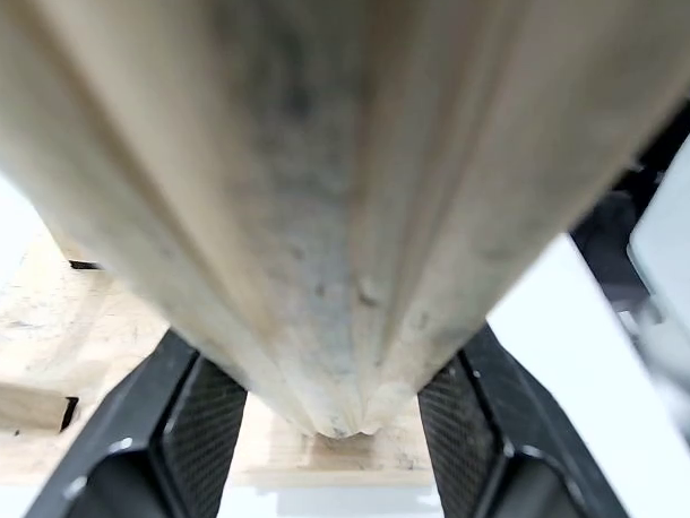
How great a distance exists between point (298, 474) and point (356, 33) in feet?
0.547

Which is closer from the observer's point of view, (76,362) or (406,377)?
(406,377)

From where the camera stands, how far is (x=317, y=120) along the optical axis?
0.035 metres

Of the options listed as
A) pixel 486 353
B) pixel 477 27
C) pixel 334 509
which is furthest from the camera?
pixel 334 509

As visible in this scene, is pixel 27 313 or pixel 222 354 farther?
pixel 27 313

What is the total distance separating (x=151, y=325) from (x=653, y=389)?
29.0cm

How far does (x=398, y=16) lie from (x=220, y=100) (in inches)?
0.72

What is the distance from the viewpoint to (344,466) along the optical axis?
15.2cm

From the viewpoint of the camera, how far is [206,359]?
0.063 meters

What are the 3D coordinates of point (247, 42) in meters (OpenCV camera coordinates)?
(-0.009, -0.020, 0.032)

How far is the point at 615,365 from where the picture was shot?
0.213 m

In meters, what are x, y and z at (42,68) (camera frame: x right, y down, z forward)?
(-0.030, -0.019, 0.034)

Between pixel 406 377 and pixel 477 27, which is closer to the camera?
pixel 477 27

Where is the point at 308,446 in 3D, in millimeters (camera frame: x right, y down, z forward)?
(-17, 88, 156)

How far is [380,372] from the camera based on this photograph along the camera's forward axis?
6.5cm

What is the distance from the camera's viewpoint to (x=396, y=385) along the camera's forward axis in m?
0.070

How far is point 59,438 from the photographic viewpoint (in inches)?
5.59

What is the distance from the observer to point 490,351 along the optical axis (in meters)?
0.063

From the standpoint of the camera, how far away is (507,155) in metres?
0.037

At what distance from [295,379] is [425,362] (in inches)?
1.03

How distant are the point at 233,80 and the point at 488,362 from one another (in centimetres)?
5.8

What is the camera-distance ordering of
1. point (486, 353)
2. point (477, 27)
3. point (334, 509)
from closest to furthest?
point (477, 27) < point (486, 353) < point (334, 509)
